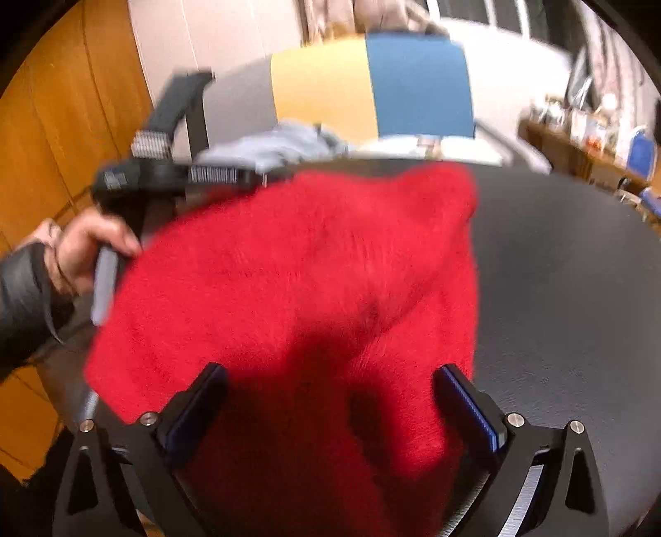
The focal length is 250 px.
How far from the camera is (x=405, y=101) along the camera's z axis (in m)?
0.636

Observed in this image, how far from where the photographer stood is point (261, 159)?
645 millimetres

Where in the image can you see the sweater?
[314,281]

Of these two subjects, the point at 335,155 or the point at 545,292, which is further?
the point at 335,155

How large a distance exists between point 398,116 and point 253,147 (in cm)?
47.7

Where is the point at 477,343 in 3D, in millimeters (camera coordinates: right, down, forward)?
(87, 32, 130)

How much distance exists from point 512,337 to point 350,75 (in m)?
0.889

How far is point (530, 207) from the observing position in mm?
214

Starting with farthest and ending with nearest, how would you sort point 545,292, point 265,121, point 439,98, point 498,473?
point 265,121 > point 439,98 > point 545,292 > point 498,473

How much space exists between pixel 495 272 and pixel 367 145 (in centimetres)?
66.1

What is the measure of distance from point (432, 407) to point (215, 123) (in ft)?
3.856

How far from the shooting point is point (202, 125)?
0.855m

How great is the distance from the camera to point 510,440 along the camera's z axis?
0.055 meters

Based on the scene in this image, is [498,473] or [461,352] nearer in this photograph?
[498,473]

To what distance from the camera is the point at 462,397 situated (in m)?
0.083

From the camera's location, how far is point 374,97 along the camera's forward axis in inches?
25.65

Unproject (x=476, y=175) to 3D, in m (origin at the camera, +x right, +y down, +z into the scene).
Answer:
(0.197, -0.152, 0.277)

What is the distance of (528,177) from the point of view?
0.875 feet
